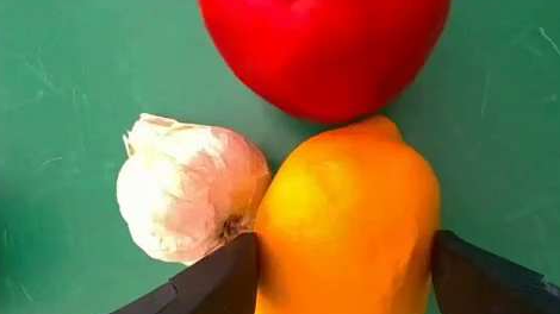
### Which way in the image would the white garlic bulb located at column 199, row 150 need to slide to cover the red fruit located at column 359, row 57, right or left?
right

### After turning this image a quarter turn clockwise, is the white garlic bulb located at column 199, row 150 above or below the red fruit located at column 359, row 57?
above

